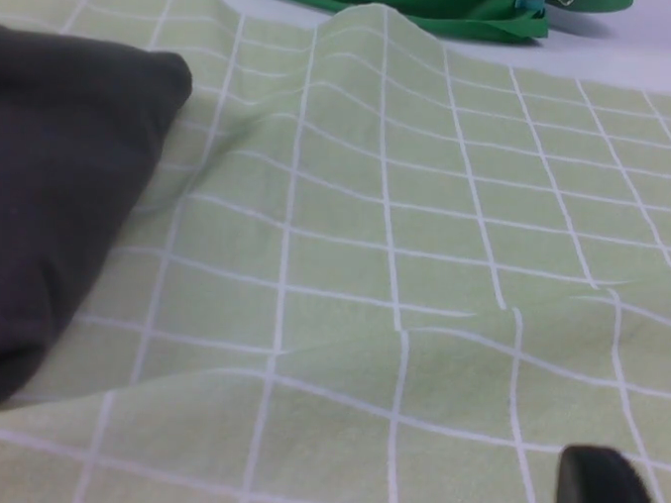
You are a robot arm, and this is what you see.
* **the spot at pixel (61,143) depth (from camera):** 372 mm
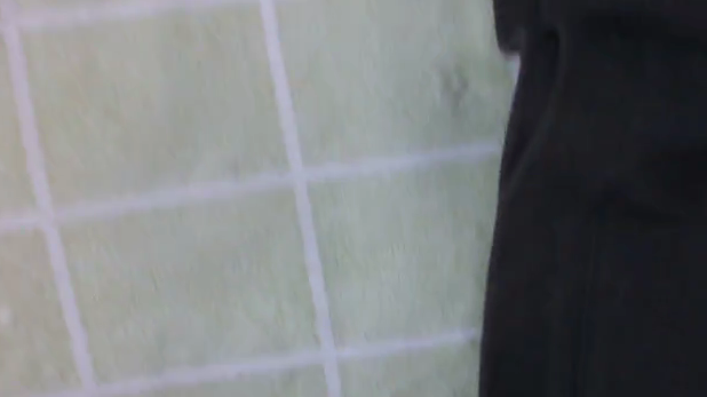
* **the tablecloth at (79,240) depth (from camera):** 213 mm
